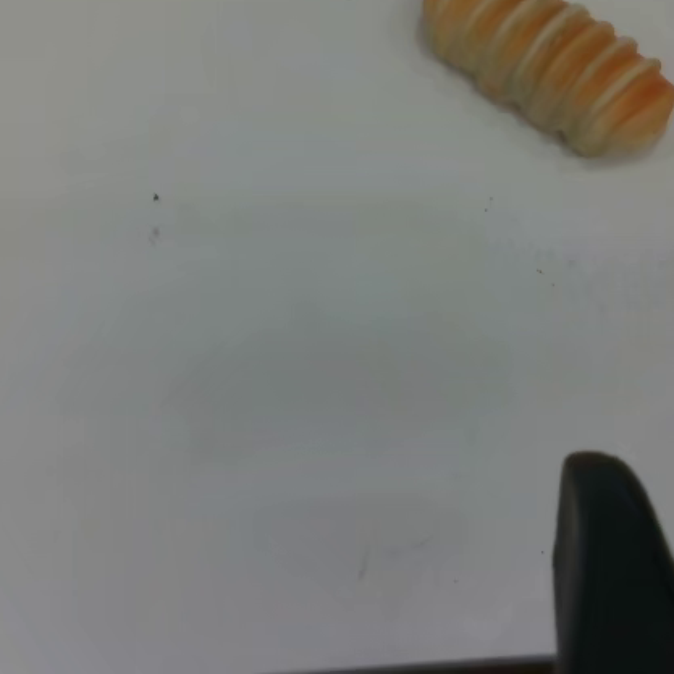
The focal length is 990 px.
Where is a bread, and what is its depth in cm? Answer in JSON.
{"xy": [550, 55], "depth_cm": 49.5}
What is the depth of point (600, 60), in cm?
49.0
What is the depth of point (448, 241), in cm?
49.0
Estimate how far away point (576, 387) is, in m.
0.458
